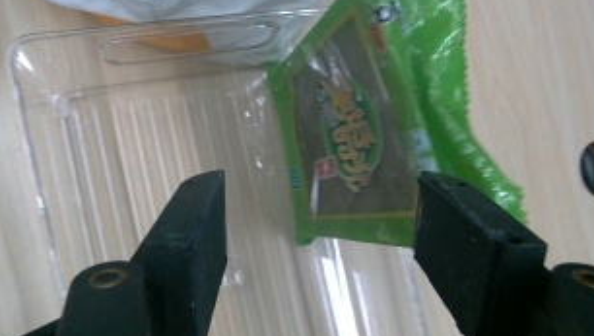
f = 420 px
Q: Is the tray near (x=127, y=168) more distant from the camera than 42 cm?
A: no
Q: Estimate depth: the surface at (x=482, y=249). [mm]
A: 77 mm
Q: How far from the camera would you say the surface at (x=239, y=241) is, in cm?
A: 26.0 cm
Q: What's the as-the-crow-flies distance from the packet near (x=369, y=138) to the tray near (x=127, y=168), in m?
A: 0.148 m
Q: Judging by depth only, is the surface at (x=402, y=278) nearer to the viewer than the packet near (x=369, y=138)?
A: no
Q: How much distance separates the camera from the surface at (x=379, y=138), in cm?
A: 16.8 cm
